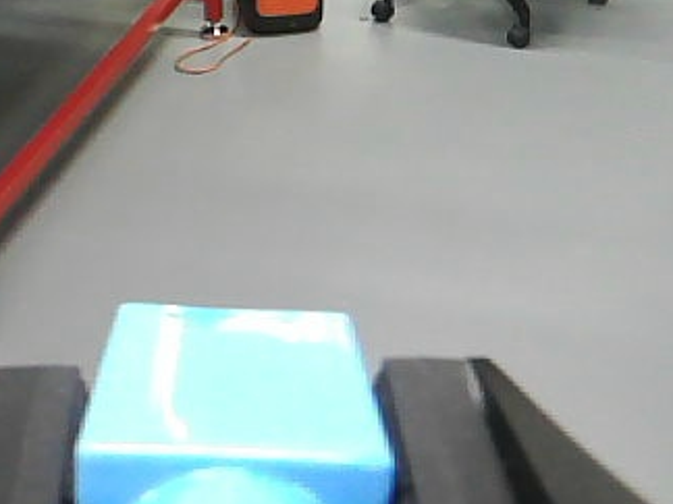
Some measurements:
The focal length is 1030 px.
Please report the distance between the lens and the spot at pixel (580, 299). No need to be exact.
=> 1.9 metres
How far are the spot at pixel (497, 216) and the spot at pixel (237, 110) from each other? No need to be exact.
=> 0.7 metres
Please tell me the depth of the small bright blue block near (235, 409) as seen from the camera. No need to be exact.
=> 0.1 metres
what is distance of the spot at pixel (653, 457) to the camera
No need to be exact.
=> 1.6 metres
Along the viewing direction, how far away is the spot at pixel (416, 196)? No need to be exact.
=> 2.1 metres
I'd like the distance from the camera to the spot at pixel (316, 179). No need to be exact.
=> 2.2 metres
Tell me the distance between the camera and the spot at pixel (237, 110). No need to be exact.
=> 2.4 metres
Tell me if the spot at pixel (497, 216) is nearer to the camera than 4 metres. Reply YES or NO.
=> YES
